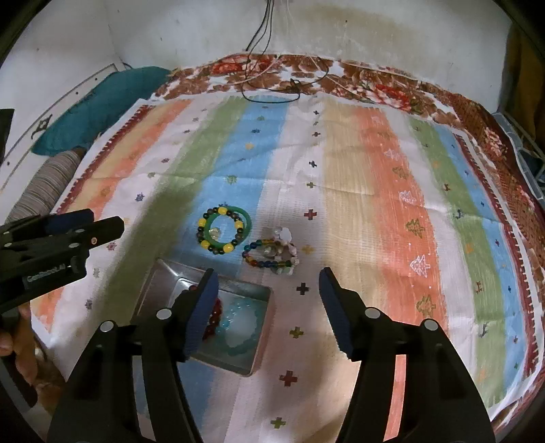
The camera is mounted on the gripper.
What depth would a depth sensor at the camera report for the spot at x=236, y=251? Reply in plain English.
That's 291 mm.

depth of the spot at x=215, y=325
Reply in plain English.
It's roughly 229 mm from the lens.

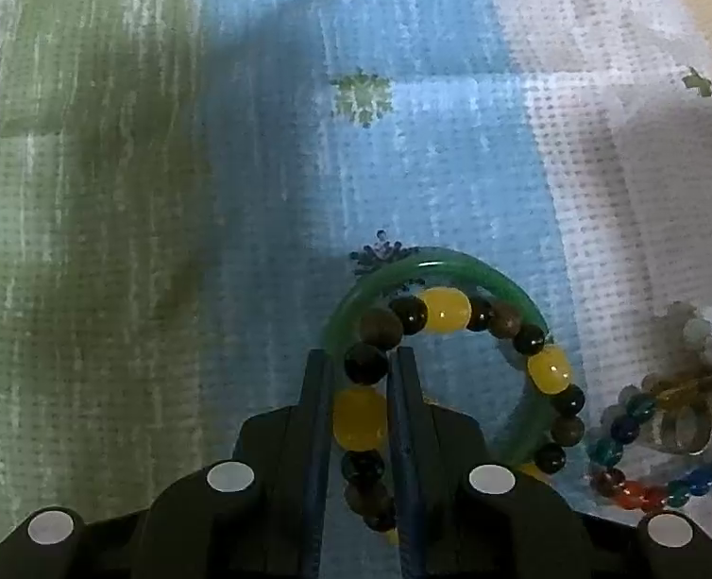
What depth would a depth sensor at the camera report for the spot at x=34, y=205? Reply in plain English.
That's 173 mm.

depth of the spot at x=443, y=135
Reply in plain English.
It's roughly 188 mm from the lens.

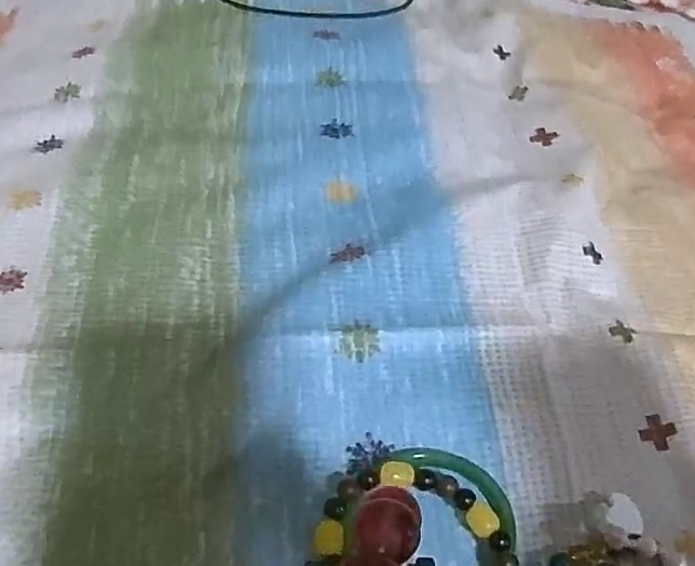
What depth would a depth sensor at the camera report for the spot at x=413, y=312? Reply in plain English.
That's 328 mm.

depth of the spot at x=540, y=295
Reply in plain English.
It's roughly 343 mm from the lens.

